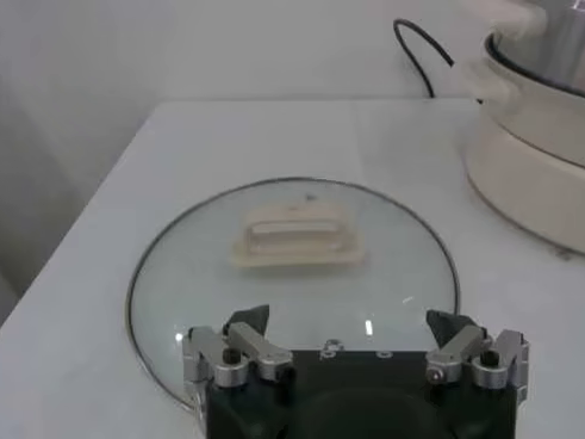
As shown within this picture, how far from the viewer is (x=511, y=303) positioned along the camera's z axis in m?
0.314

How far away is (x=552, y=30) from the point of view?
11.28 inches

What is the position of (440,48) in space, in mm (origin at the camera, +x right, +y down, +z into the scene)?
(195, -225, 504)

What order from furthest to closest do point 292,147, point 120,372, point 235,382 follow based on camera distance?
point 292,147 → point 120,372 → point 235,382

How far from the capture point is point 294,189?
1.452 ft

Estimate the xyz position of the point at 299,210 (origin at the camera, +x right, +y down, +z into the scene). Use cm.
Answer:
(0.6, -0.7, 32.1)

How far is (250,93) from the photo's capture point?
2.107 ft

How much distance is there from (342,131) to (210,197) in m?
0.227

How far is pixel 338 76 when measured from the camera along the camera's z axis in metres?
0.628

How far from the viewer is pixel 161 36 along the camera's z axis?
0.590m

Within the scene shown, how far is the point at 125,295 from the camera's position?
33.9 cm

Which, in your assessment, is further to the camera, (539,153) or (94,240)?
(94,240)

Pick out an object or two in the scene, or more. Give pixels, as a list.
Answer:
- round glass lid [304,280]

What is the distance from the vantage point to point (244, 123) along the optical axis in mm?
583

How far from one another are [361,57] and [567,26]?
14.34 inches

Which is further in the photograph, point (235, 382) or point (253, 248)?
point (253, 248)

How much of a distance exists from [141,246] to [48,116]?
40.7 centimetres

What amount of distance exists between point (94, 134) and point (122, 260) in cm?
39.0
